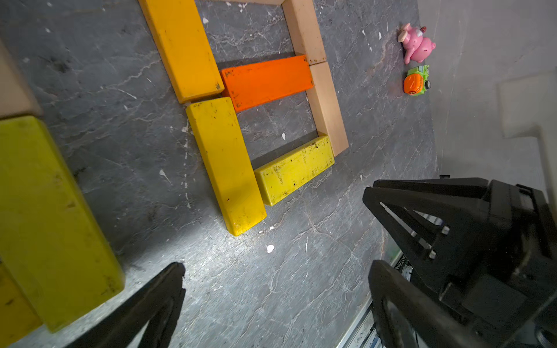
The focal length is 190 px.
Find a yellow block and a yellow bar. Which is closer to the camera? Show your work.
Yellow block: pixel (211, 115), depth ~ 13.0 cm
Yellow bar: pixel (281, 177), depth ~ 16.5 cm
Comparison: 13.0 < 16.5
Closer to the camera: yellow block
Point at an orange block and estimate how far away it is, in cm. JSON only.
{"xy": [258, 83], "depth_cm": 15.2}
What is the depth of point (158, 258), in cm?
12.4
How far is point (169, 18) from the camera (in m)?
0.116
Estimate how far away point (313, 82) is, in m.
0.189
